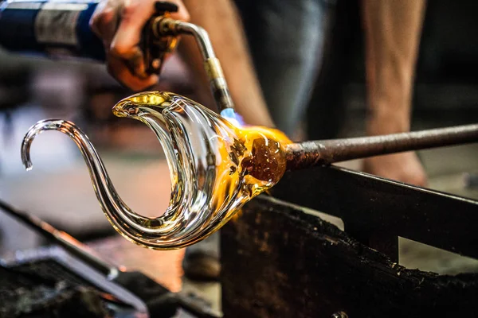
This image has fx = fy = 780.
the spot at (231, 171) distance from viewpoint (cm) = 88
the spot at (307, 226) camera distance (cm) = 108
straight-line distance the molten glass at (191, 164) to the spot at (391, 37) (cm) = 85
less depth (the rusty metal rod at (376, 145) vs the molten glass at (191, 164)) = molten glass
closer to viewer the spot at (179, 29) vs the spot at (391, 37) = spot at (179, 29)
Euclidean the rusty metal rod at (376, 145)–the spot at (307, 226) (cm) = 15
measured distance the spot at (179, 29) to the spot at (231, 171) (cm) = 37
